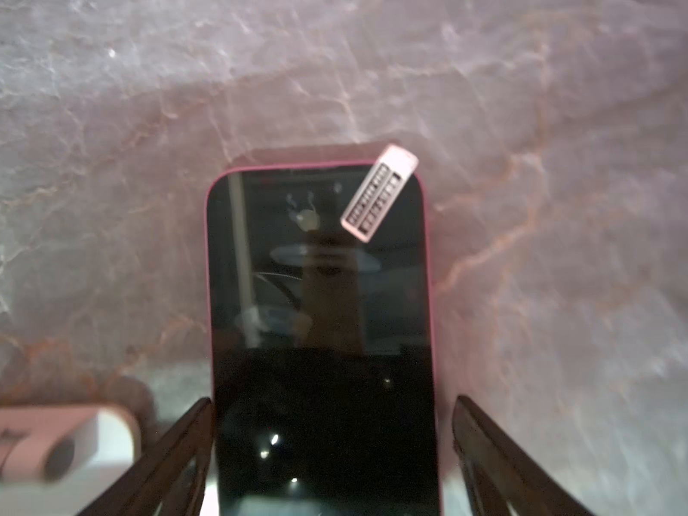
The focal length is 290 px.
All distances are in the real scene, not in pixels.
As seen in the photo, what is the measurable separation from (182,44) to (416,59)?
3.34 inches

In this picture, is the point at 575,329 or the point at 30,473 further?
the point at 575,329

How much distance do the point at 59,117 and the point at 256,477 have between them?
13.3cm

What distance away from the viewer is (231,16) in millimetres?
101

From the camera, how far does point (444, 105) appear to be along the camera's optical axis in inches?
4.16

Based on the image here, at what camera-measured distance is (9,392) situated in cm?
9.4

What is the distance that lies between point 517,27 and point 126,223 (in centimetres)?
15.6

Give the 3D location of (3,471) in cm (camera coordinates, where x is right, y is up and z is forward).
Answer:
(-8.8, -5.2, 7.1)

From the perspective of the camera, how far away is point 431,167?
105 millimetres

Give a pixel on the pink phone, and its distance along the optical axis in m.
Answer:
[318,290], 0.091 m

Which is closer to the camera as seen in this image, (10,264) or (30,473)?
(30,473)

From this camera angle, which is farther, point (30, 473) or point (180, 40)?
point (180, 40)

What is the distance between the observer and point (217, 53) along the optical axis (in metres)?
0.100

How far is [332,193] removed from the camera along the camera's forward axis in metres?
0.093

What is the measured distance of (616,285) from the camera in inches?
4.27

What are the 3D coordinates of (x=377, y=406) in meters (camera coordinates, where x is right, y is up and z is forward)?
(0.010, -0.042, 0.090)

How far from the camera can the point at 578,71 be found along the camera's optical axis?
4.29 inches

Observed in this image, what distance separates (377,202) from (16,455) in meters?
0.119
